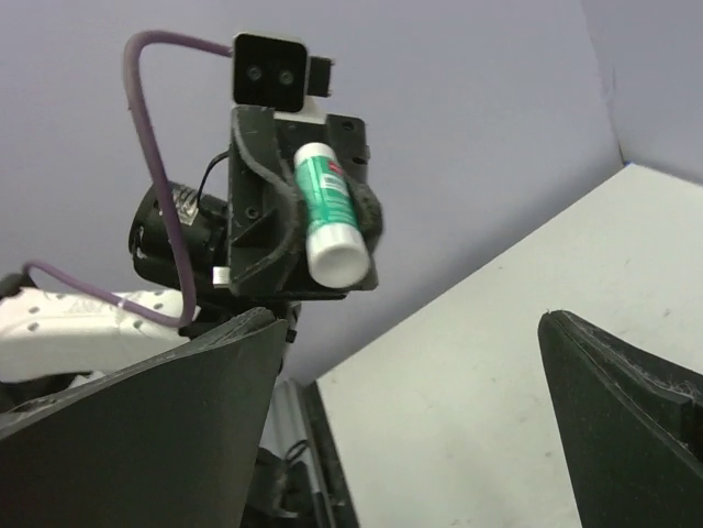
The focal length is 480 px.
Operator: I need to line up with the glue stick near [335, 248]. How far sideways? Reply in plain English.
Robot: The left-right offset of the glue stick near [335, 248] with respect to the end effector is 25 millimeters to the left.
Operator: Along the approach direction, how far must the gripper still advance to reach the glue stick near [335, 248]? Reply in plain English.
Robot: Counting only the direction the gripper points, the glue stick near [335, 248] is ahead of the jaw tips by 28 millimeters.
